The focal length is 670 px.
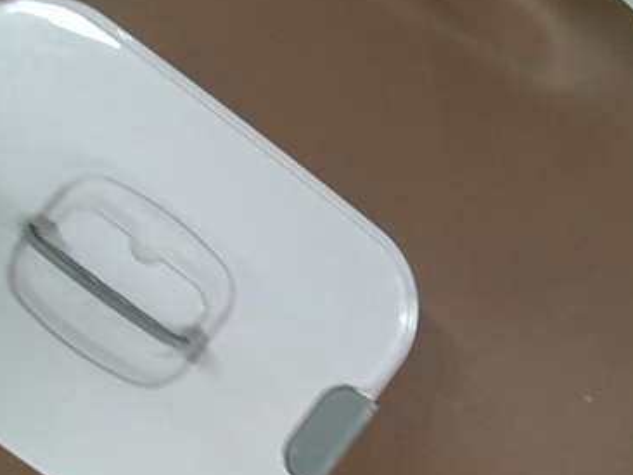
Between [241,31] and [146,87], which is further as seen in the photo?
[241,31]

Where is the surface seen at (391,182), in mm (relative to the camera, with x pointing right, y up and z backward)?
(64, 46, -571)

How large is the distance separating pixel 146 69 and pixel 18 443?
232 millimetres

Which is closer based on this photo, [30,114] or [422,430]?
[30,114]

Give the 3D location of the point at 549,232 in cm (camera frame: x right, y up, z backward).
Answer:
(20.2, 0.4, -57.9)

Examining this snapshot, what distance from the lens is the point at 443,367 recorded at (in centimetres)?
56.3

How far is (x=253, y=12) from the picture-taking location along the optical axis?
0.572 m

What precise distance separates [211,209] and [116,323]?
8.8 cm

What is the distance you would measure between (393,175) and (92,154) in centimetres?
26.1

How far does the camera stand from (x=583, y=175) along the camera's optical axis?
58.5 cm

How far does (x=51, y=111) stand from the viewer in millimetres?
400

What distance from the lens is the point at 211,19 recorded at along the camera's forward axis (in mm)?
569

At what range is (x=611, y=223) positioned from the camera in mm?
584

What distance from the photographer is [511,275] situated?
57.3cm

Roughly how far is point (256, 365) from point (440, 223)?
0.240m

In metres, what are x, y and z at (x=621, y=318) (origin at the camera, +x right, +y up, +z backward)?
(0.269, -0.072, -0.578)

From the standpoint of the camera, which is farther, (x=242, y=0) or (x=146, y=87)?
(x=242, y=0)

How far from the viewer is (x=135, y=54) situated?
1.330 feet

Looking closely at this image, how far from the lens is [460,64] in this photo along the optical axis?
0.583 metres

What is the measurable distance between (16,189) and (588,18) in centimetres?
48.7

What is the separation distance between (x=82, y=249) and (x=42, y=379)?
0.080m
